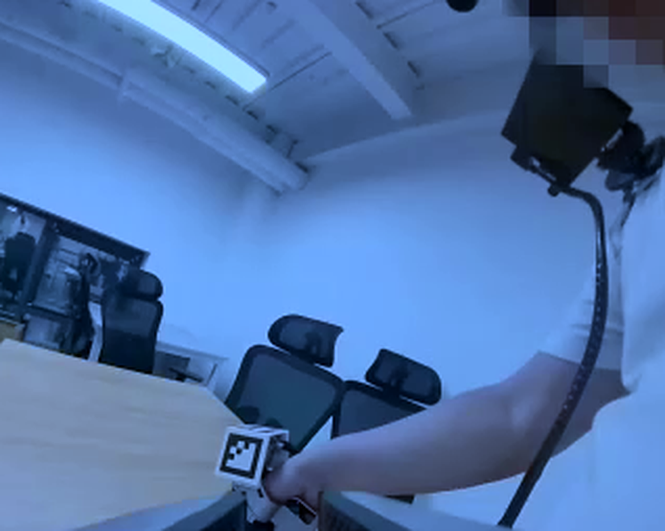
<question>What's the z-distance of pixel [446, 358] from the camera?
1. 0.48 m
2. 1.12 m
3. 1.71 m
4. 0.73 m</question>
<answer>2</answer>
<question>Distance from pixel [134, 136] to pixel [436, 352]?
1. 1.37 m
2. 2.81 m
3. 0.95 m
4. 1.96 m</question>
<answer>2</answer>
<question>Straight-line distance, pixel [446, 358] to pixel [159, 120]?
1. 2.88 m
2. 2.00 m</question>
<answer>1</answer>
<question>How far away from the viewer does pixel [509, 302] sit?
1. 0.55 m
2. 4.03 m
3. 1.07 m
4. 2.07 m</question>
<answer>3</answer>
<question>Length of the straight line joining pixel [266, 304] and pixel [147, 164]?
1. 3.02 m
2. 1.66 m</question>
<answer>2</answer>
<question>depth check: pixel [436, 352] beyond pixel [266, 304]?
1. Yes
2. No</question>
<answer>2</answer>
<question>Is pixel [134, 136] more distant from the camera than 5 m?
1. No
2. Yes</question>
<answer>1</answer>
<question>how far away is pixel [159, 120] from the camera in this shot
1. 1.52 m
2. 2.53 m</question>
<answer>2</answer>
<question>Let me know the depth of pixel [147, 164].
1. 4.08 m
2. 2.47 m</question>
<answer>2</answer>
